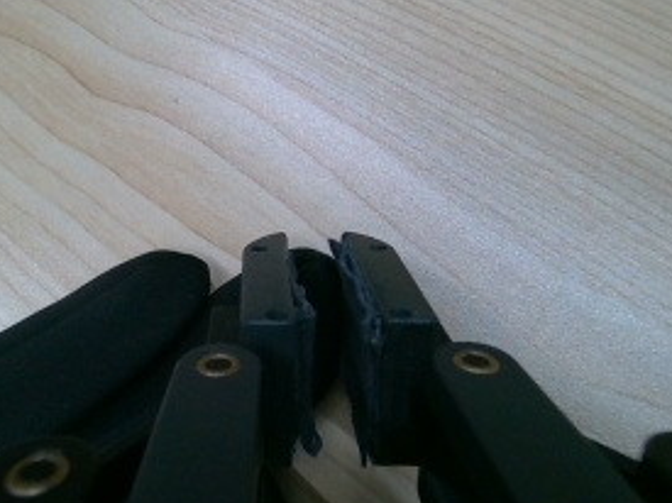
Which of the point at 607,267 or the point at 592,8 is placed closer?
the point at 607,267

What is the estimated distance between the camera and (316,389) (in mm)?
90

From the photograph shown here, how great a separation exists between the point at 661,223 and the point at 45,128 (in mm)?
148

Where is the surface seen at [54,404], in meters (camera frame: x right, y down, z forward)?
(-0.046, 0.025, 0.082)

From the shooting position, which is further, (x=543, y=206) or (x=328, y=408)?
(x=543, y=206)

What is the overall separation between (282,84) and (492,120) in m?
0.051

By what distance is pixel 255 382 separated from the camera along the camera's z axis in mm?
63

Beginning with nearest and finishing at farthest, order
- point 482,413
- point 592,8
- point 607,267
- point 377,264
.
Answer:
point 482,413 < point 377,264 < point 607,267 < point 592,8

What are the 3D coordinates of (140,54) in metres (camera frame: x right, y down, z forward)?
(-0.054, -0.054, 0.140)

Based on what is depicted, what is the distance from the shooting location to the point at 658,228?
0.117 m

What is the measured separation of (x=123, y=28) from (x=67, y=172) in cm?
4.6

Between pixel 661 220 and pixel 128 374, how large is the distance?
0.109 meters

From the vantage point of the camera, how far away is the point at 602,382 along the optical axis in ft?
0.356

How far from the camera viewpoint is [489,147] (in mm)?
125

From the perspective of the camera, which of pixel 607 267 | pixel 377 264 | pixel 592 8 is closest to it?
pixel 377 264

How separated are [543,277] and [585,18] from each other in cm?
6.7

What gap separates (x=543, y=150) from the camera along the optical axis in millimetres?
124

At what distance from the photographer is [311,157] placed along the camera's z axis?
0.127 metres

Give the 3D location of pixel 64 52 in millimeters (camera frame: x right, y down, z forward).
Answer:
(-77, -57, 142)

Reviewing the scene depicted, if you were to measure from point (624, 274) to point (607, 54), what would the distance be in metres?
0.053

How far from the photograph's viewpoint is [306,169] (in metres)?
0.126

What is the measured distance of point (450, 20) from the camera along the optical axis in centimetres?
13.7

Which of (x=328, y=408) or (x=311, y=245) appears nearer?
(x=328, y=408)
